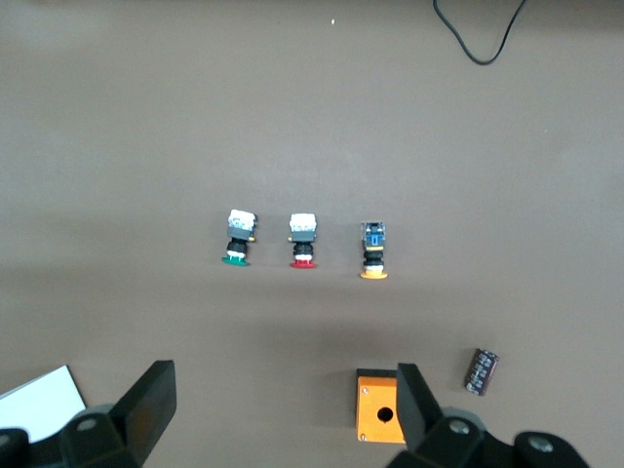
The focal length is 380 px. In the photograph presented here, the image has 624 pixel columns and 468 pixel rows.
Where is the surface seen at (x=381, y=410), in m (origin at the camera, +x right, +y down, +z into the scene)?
(0.094, 0.246, 0.525)

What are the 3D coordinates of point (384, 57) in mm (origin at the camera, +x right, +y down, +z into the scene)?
(104, -264, 554)

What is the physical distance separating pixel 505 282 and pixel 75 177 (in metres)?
0.672

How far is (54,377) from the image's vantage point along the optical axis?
0.546 m

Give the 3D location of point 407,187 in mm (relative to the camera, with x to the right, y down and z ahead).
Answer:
(138, -71, 562)

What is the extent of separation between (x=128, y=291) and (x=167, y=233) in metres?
0.109

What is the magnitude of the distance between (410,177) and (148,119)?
0.404m

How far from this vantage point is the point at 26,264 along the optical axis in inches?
22.87

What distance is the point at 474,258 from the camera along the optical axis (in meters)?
0.564

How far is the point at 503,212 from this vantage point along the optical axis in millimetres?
560

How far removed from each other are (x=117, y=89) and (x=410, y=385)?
61.3cm

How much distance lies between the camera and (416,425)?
12.0 centimetres

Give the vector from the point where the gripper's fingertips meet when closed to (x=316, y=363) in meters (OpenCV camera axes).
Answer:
(0.014, 0.136, 0.413)

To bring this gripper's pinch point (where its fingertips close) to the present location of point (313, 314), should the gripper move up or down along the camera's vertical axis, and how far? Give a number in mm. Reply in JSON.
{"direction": "down", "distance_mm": 60}

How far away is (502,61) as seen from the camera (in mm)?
550

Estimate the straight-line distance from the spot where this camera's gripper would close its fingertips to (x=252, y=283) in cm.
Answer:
41.9

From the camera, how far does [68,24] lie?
0.564 m

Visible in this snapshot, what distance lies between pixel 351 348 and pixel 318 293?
98mm

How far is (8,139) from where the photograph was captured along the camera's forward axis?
1.881ft

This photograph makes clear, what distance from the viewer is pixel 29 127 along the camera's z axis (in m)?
0.572

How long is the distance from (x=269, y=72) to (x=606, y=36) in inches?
19.47

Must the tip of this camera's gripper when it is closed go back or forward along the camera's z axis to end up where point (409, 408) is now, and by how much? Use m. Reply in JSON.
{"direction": "back", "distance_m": 0.035}
